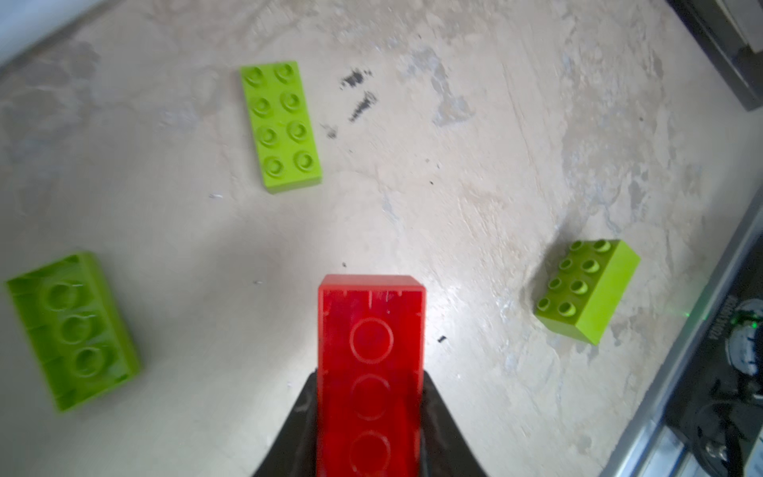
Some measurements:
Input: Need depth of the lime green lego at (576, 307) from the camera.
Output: 16.7 cm or so.
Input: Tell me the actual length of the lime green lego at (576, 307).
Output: It's about 6.5 cm long.
